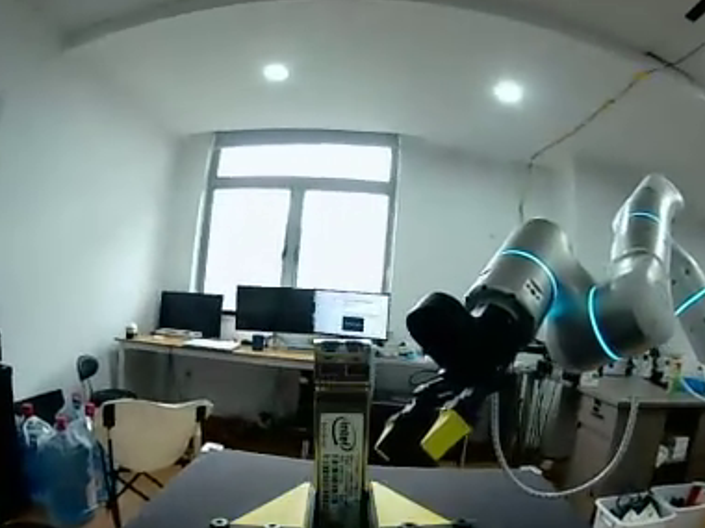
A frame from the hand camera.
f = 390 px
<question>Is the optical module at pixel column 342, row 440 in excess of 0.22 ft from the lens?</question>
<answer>yes</answer>
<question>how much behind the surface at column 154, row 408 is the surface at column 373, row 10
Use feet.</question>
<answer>about 1.7 ft</answer>
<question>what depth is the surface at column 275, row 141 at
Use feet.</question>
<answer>about 11.1 ft</answer>
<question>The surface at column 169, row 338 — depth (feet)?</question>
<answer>about 8.9 ft</answer>
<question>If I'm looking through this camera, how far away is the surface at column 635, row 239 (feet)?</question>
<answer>about 1.5 ft</answer>
